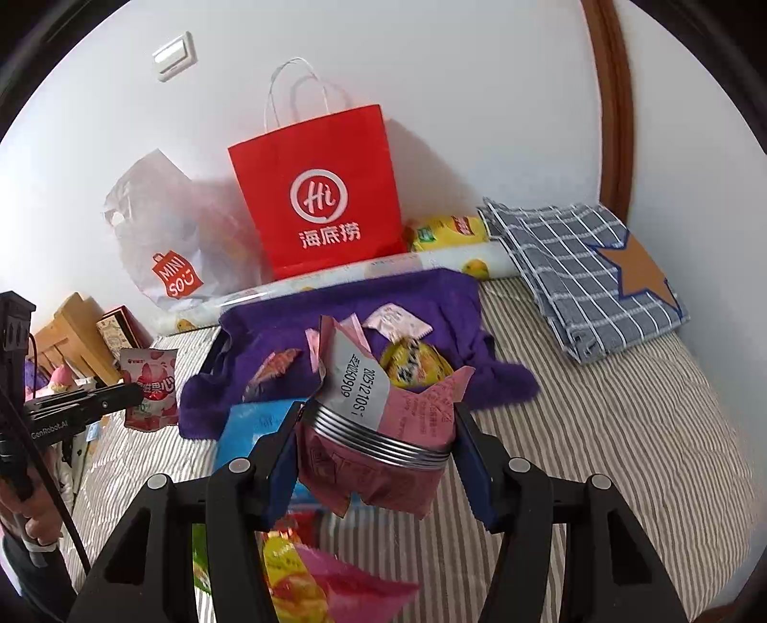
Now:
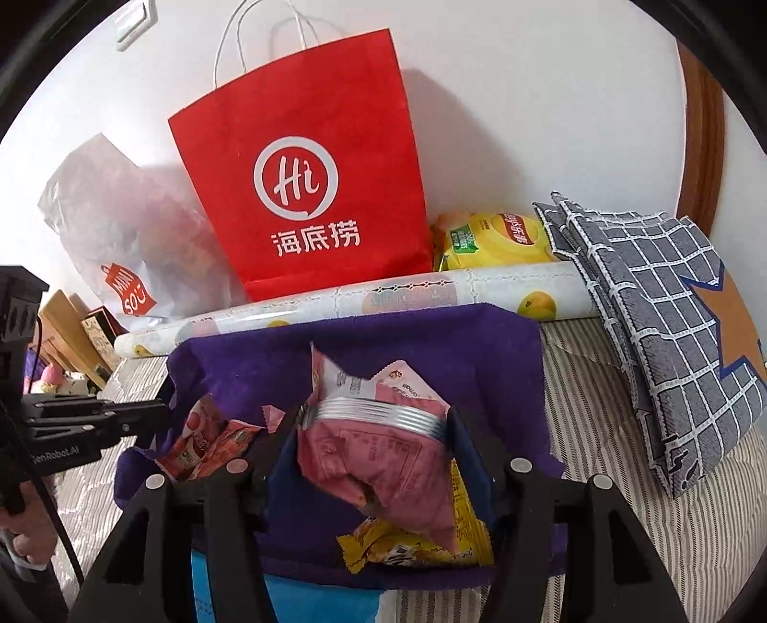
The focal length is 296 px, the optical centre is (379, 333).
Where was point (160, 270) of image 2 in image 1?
[211, 256]
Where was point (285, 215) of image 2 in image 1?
[311, 220]
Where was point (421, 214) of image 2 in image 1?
[398, 218]
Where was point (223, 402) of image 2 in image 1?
[268, 343]
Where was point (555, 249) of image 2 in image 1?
[490, 236]
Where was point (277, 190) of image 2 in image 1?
[306, 203]
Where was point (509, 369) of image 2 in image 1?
[456, 298]
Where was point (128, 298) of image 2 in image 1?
[174, 282]
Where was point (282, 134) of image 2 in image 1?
[311, 167]
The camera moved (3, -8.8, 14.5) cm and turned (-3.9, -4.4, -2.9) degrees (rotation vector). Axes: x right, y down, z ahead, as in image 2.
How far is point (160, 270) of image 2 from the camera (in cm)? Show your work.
Match in image 1: (211, 256)
Lens distortion: too large to triangulate
Depth ≈ 27.8 cm
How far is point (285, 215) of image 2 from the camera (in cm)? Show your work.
Match in image 1: (311, 220)
Lens distortion: too large to triangulate
Depth ≈ 26.3 cm
